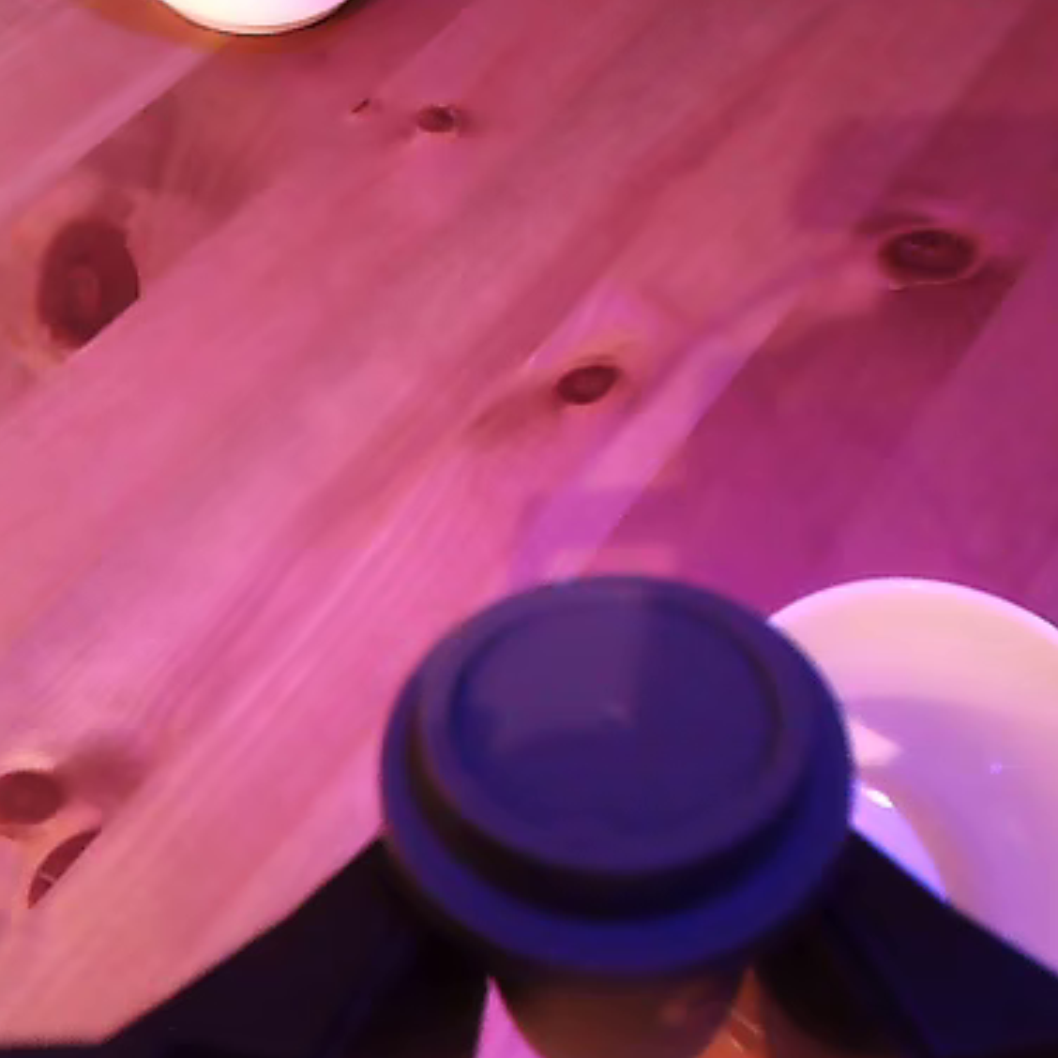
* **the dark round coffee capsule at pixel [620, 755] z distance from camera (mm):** 83
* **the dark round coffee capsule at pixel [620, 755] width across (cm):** 3.1
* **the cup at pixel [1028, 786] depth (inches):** 9.1
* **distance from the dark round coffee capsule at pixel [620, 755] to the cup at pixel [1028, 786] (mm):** 173
